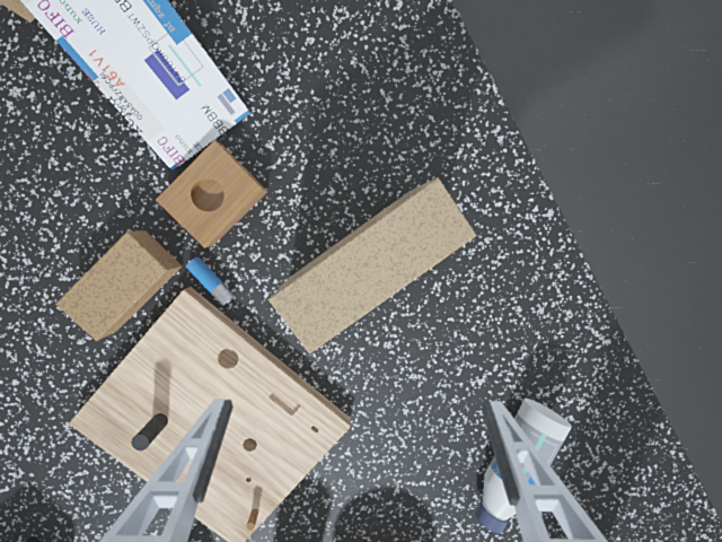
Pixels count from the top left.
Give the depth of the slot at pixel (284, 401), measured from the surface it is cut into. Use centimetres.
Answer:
around 0.4 centimeters
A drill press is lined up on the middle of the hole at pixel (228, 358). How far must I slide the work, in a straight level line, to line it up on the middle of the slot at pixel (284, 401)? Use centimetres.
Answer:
around 6.9 centimeters
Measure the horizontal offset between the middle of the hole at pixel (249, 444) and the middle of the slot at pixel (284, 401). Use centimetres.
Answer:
around 5.6 centimeters
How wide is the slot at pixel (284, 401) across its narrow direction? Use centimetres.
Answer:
around 1.4 centimeters
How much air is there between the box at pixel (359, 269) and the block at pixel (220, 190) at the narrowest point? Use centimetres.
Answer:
around 7.2 centimeters
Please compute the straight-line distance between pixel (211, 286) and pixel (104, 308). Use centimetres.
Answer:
around 9.1 centimeters
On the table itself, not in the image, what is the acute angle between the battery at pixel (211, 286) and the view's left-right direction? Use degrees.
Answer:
around 49°
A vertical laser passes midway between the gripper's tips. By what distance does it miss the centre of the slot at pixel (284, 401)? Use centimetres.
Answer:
around 12.7 centimeters
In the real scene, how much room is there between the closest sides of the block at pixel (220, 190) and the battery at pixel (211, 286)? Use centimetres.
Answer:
around 1.5 centimeters
